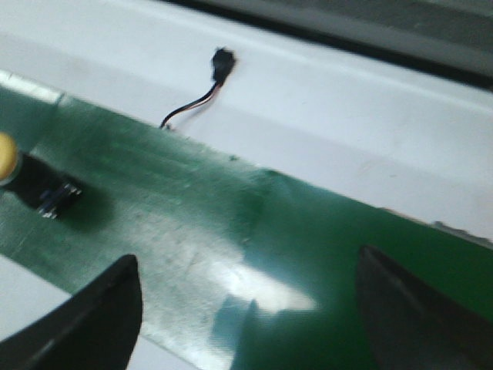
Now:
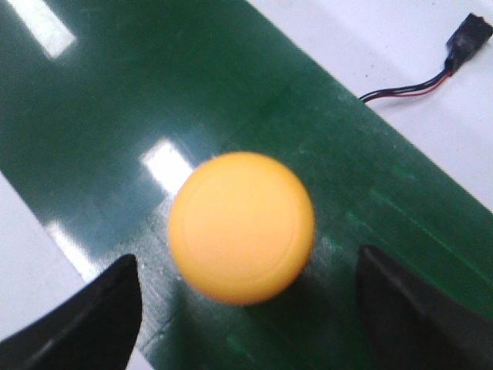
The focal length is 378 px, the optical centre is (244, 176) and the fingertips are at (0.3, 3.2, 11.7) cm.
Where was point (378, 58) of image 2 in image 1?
[164, 88]
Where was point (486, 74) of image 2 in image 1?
[242, 77]
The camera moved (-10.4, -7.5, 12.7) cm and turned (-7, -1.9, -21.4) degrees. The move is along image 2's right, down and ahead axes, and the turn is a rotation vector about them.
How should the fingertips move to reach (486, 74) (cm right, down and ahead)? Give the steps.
In image 1: (242, 77)
Lens distortion: small
Corrected for the turn = (242, 77) rotated by (7, 1.9, 21.4) degrees = (301, 35)
Parallax in x = 301 - 486 = -185 px
Pixels from centre = 301 - 244 = 57 px
Depth = (focal length * move right - pixels from centre * move ahead) / parallax = (378 * (-10.4) - 57 * 12.7) / (-185) = (-3931.2 - 723.9) / (-185) = -4655.1 / (-185) = 25.2 cm
Right of the camera ~ 16.0 cm
Down from the camera ~ -6.7 cm
Offset = (right, down, depth) - fingertips = (16.0, -6.7, 25.2) - (0.3, 3.2, 11.7) = (15.7, -9.9, 13.5) cm
Is that point where the fingertips would close? no
